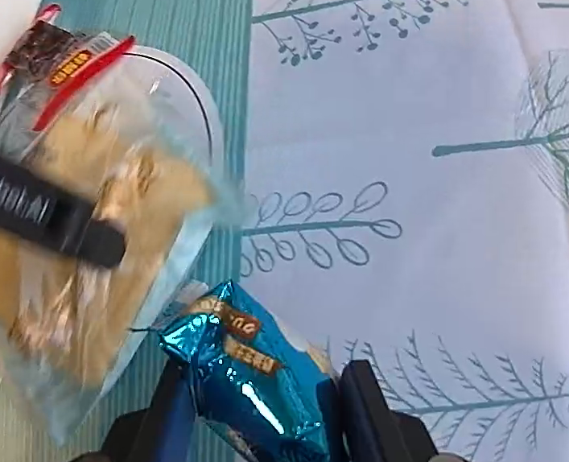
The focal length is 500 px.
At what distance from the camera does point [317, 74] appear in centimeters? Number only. 24.1
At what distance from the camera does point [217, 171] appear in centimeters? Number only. 23.7
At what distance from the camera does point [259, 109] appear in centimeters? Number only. 24.3
